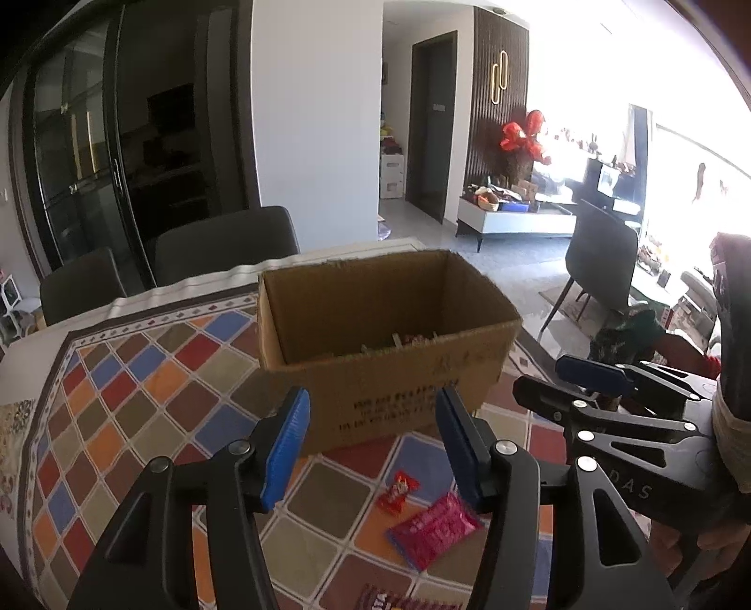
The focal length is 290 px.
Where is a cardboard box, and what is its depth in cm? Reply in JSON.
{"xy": [319, 314], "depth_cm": 34.4}
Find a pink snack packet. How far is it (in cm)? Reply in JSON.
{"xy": [434, 530], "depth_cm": 21.0}
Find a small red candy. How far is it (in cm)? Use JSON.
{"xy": [392, 499], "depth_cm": 24.1}
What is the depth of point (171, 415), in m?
0.31
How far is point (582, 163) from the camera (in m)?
2.36
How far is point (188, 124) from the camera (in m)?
1.56
